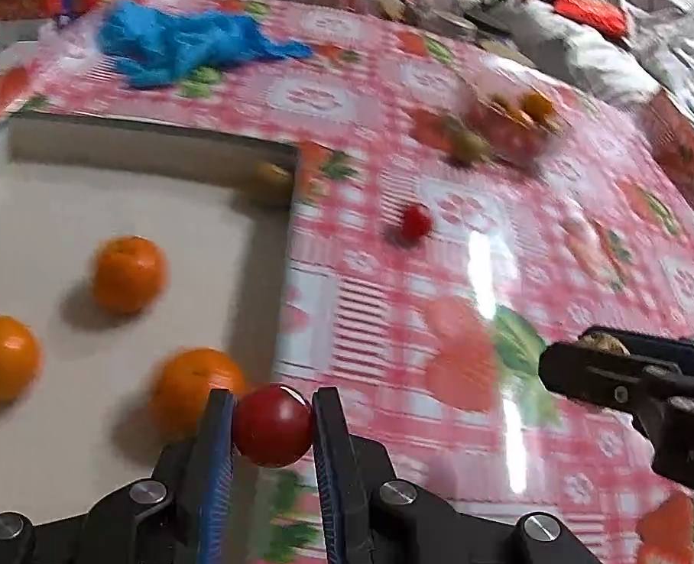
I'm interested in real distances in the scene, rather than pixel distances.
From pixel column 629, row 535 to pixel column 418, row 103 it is 0.412 m.
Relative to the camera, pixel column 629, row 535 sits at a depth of 0.193 m.
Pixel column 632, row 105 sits 1.321 m from the camera.
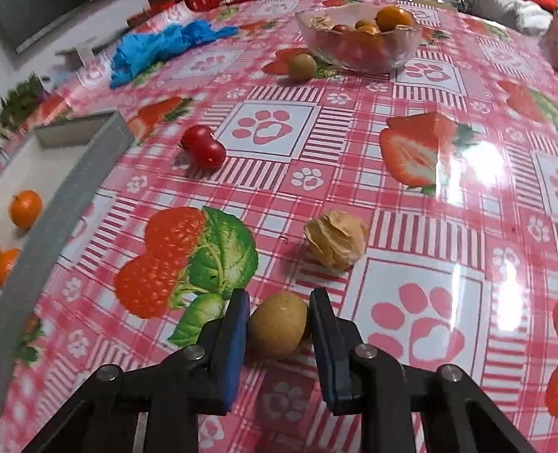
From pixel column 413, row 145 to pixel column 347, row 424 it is 0.172 m.
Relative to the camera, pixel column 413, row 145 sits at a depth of 0.177 m.
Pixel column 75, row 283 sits 0.162 m from the camera.
